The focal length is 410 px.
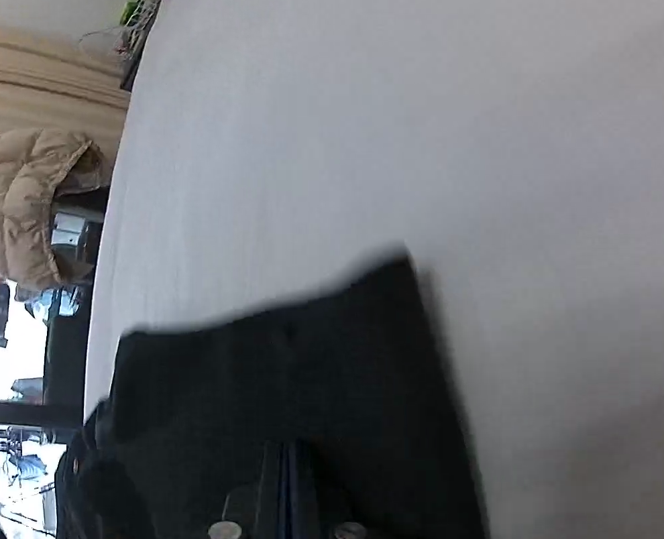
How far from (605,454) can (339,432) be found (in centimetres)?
7.6

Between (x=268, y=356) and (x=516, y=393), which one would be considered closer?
(x=516, y=393)

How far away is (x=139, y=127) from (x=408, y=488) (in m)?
0.586

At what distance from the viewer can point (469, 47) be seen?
0.127 m

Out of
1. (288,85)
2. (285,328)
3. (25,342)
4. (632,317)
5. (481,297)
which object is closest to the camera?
(632,317)

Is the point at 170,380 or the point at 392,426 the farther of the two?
the point at 170,380

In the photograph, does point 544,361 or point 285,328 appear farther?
point 285,328

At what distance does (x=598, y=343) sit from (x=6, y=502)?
2.801 m

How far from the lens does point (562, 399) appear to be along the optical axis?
78 mm

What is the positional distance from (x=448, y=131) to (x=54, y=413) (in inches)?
58.71

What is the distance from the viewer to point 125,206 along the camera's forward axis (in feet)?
1.490

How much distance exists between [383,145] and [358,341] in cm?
7.2

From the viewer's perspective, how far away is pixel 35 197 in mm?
1007

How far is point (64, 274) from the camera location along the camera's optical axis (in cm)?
118.6

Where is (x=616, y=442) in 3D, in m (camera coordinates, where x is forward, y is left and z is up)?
(0.067, -0.063, -0.033)

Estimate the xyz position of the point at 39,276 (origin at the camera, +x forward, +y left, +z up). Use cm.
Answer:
(106.9, 91.3, 1.6)

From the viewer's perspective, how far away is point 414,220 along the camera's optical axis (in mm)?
126

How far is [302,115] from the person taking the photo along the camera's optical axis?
19.6cm

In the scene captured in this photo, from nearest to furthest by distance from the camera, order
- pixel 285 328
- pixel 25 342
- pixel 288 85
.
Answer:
pixel 285 328 < pixel 288 85 < pixel 25 342

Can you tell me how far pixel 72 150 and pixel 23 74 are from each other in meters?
0.652

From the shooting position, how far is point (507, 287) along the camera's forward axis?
0.096 m

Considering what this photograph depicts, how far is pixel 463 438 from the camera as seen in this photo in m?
0.097

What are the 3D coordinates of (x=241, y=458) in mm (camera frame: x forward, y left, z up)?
(140, 33, -70)
